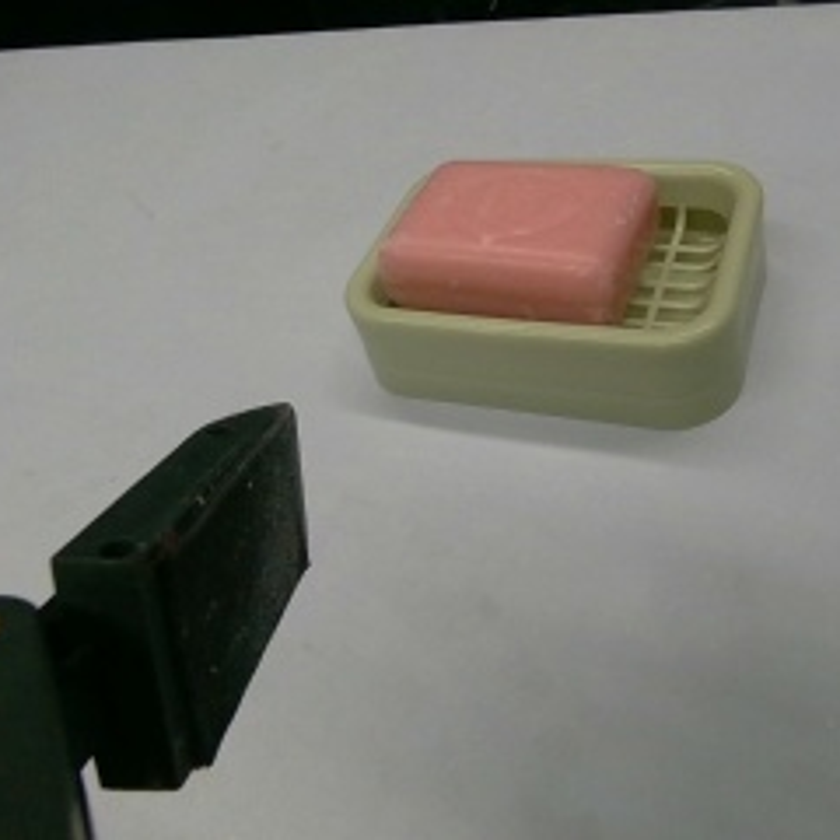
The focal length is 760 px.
The z-distance from the camera to the pink soap bar located at (x=519, y=236) is 0.219 meters.
The maximum extent of the pink soap bar located at (x=519, y=236) is roughly 0.078 meters.
